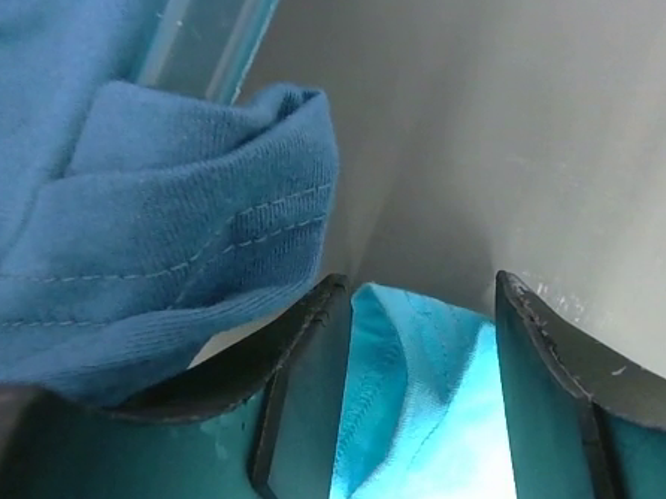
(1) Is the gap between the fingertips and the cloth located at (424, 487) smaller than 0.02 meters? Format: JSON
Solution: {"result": false}
